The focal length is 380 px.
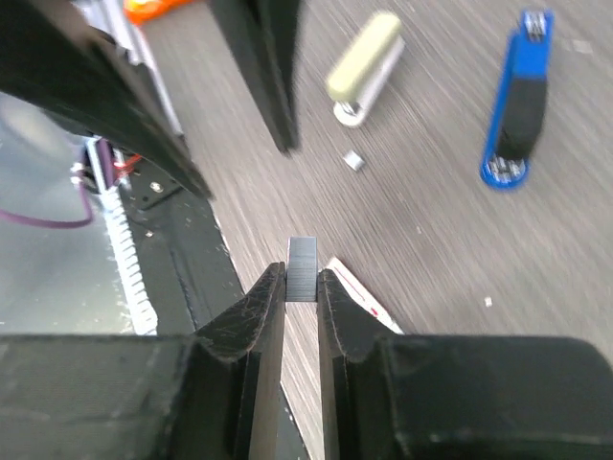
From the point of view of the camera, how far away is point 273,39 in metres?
0.108

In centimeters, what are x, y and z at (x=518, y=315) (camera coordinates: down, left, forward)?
(6.7, -16.4, 29.0)

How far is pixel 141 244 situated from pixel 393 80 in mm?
320

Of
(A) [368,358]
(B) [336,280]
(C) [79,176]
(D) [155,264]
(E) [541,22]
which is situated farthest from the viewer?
(C) [79,176]

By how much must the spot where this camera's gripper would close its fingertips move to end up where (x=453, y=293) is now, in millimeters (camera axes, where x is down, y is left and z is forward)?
(35, -123, 159)

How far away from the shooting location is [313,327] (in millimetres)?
337

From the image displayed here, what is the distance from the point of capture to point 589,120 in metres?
0.309

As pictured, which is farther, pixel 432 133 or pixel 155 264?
pixel 155 264

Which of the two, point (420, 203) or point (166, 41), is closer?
point (420, 203)

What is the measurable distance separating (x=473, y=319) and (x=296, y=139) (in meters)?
0.229

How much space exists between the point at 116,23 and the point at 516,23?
50.6 centimetres

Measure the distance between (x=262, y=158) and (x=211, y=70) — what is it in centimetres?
14.5

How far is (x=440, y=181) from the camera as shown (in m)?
0.334

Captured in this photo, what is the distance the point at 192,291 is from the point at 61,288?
178 millimetres

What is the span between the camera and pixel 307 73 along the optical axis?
0.405 metres

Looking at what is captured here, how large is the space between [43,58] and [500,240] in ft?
1.043

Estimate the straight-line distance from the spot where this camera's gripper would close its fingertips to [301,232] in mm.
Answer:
214

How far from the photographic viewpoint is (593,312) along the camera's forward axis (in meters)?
0.276

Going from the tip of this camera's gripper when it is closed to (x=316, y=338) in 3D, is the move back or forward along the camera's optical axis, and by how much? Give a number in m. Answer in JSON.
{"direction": "forward", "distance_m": 0.184}

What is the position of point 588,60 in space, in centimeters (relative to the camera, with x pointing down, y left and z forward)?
(-14.6, -24.2, 32.0)

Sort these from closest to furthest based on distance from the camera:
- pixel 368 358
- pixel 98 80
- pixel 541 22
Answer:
pixel 368 358
pixel 98 80
pixel 541 22

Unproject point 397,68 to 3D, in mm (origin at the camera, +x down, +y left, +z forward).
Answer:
(-161, -89, 374)

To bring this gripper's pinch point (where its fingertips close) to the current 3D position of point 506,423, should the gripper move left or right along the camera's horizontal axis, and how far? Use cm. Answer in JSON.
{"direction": "right", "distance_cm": 1.9}

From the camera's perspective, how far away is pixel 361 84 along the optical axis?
33.3cm

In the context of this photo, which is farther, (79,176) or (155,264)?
(79,176)

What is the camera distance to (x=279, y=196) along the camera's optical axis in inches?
14.93

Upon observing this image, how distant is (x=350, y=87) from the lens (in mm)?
323
